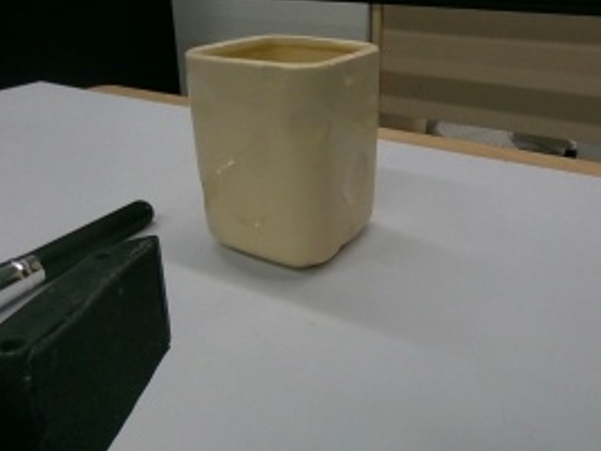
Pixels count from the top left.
> Let me know the depth of pixel column 135, row 375.
(A) 4.8 inches
(B) 6.8 inches
(C) 3.3 inches
C
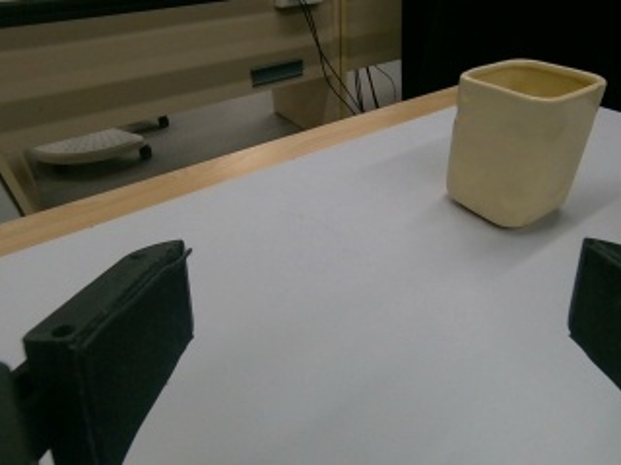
> Let me know the depth of pixel column 466, row 444.
(A) 16.1 inches
(B) 33.7 inches
(C) 7.7 inches
(D) 3.7 inches
C
